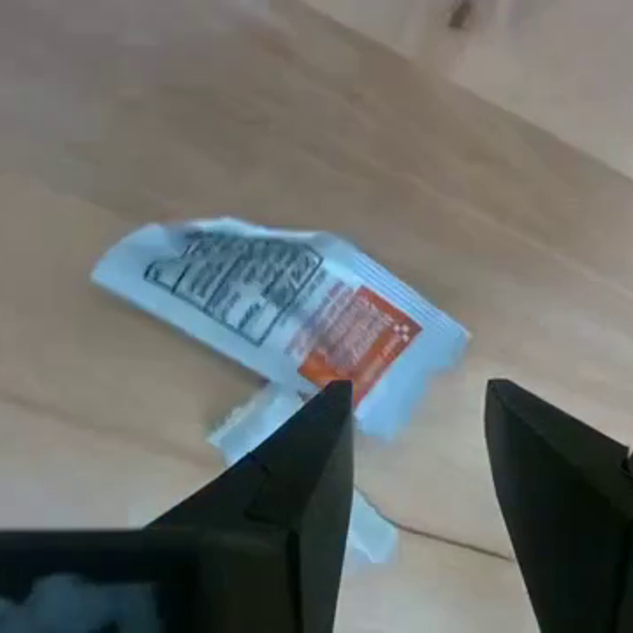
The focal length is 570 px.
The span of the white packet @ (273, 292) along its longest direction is 61 millimeters.
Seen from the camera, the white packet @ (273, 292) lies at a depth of 108 millimeters.
